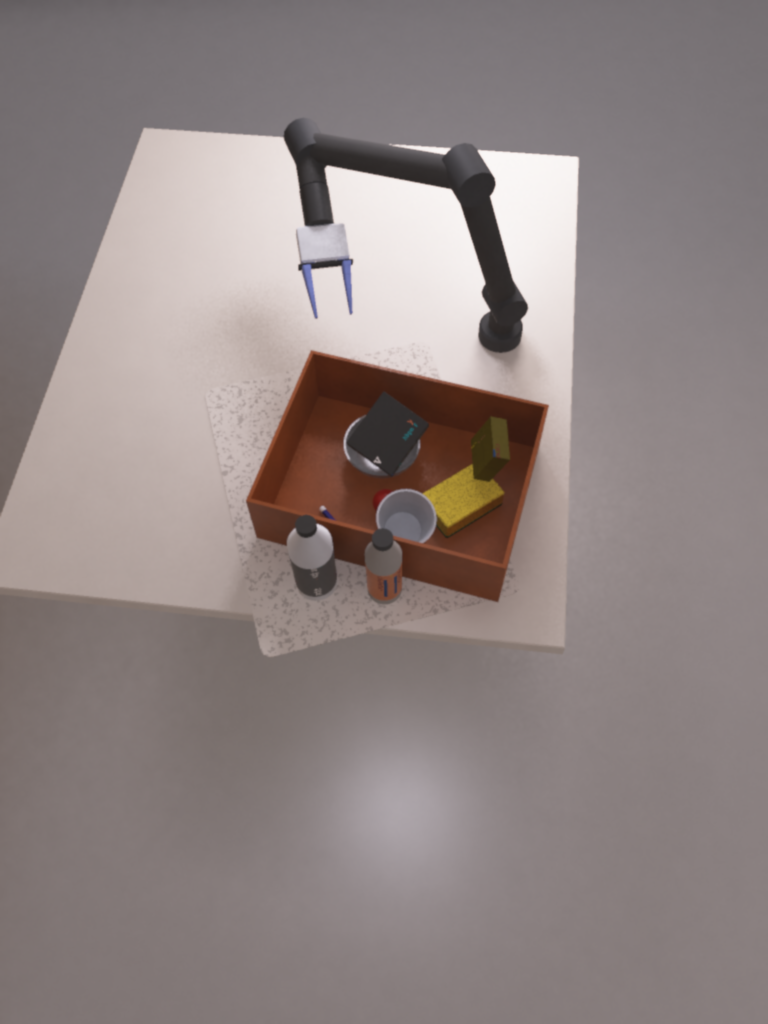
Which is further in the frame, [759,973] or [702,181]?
[702,181]

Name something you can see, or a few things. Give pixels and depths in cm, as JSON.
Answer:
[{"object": "bottle", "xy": [312, 559], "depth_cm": 132.3}, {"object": "sponge", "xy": [463, 501], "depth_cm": 147.4}]

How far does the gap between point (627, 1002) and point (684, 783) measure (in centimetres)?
47.0

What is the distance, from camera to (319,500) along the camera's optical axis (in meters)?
1.525

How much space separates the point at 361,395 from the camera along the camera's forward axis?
1.590m

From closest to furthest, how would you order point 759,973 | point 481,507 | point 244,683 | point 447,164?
point 447,164
point 481,507
point 759,973
point 244,683

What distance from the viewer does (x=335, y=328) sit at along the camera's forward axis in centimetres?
171.0

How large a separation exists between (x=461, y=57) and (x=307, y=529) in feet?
8.768

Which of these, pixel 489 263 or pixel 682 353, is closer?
pixel 489 263

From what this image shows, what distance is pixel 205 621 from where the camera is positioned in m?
2.285

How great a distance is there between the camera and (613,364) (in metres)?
2.651

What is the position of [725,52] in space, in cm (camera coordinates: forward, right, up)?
(333.0, 122.8, 165.2)

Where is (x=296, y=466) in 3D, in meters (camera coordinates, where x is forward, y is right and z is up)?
(1.559, -0.147, 0.077)

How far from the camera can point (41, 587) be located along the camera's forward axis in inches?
57.55

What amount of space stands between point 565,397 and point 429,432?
0.251m

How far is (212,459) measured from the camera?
1574 millimetres

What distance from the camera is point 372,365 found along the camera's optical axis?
1.513 metres

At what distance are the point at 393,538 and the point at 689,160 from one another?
7.571ft
